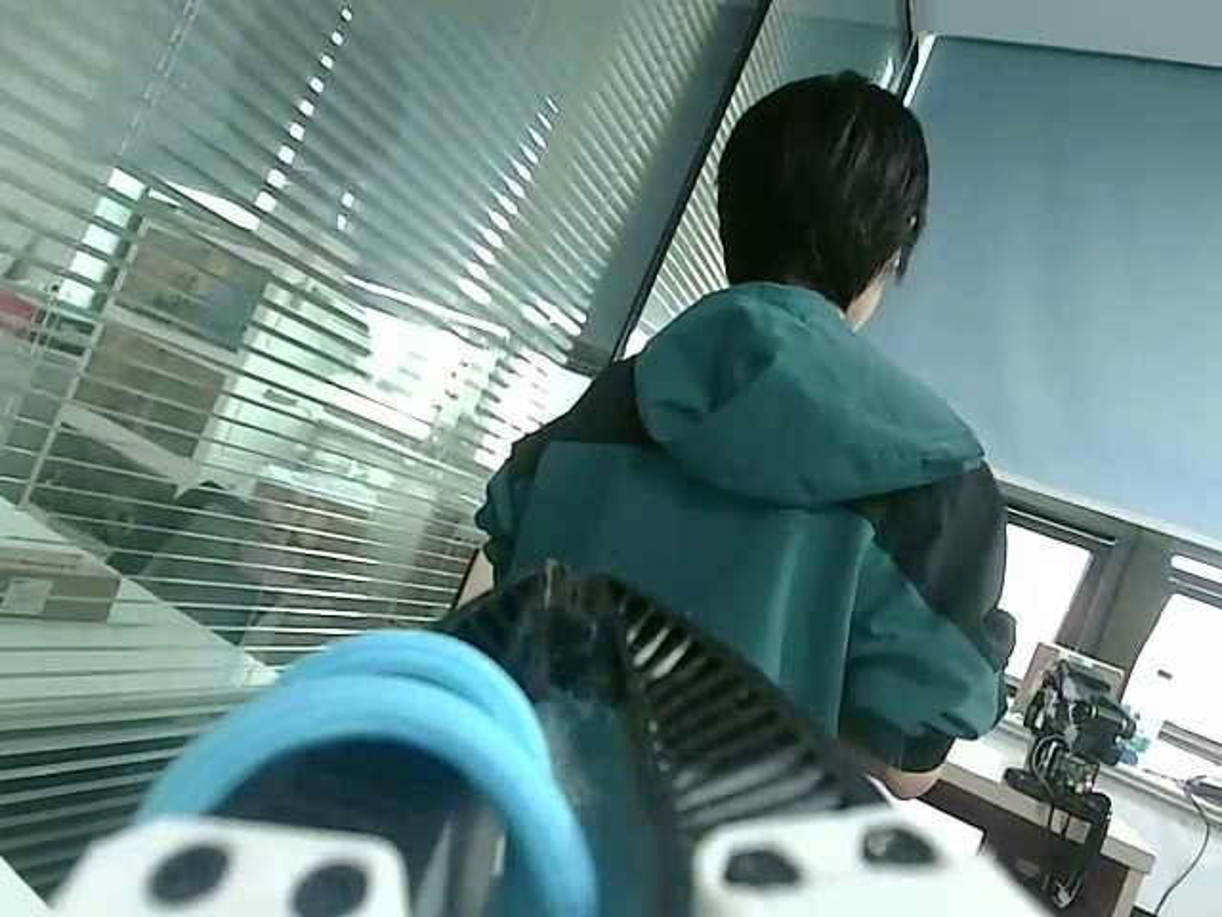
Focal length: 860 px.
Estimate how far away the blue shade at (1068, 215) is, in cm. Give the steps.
True size ≈ 104.7 cm
Opposite edges: (1037, 482), (1088, 57)
Size in pixels = √((1088 − 1037)² + (482 − 57)²) = 428 px
Distance from the camera = focal length × true size / size in pixels = 860 × 104.7 / 428 = 210.4 cm
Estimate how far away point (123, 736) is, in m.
0.838
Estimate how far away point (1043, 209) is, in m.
2.102
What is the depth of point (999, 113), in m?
2.163
